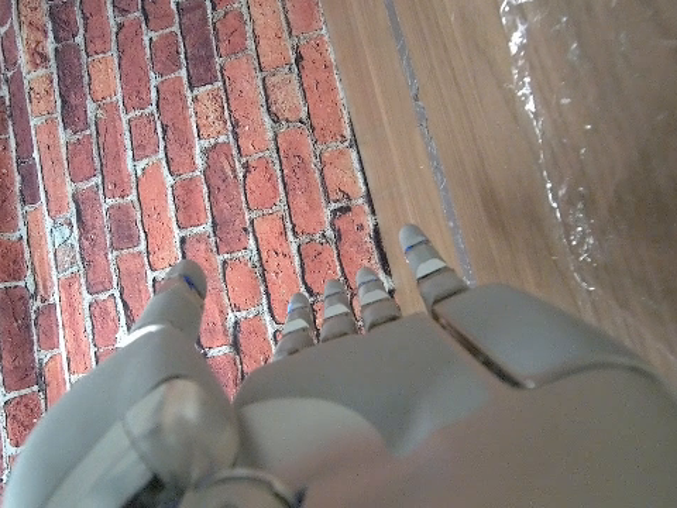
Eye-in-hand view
1. Distance from camera to the spot at (x=74, y=116) minus distance to the point located at (x=578, y=155): what is it (mm)? Digits only.
407
2. The spot at (x=169, y=86) or the spot at (x=491, y=93), which one's closer?
spot at (x=491, y=93)
3. Estimate the camera's range to the spot at (x=468, y=126). Use mm. Digits only.
218
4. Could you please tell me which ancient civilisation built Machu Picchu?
The Inca civilisation.
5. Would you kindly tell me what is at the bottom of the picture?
A grey robotic hand.
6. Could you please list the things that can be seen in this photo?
A grey robot hand, a red brick-patterned covering, a brown wood-like surface and some shiny clear plastic are in view.
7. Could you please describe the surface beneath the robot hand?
It is partly covered in a brick pattern and partly a brown, wood-like surface.
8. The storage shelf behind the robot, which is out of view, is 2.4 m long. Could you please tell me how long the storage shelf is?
2.4 m
